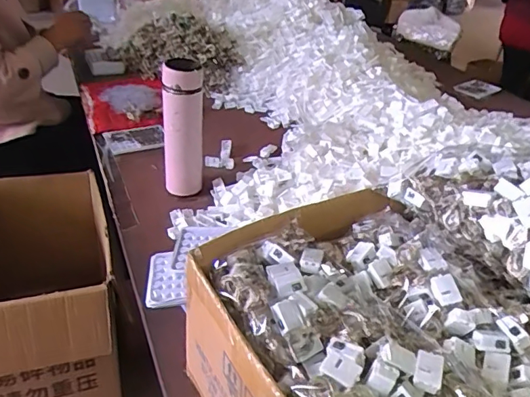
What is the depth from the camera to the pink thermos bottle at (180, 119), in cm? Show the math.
Opposite edges: (182, 58), (182, 197)
Physical span across the view ≈ 23.2 cm
Span in pixels = 197 − 58 = 139 px
Focal length ≈ 490 px
Distance from the camera = focal length × physical span / span in pixels = 490 × 23.2 / 139 = 81.8 cm
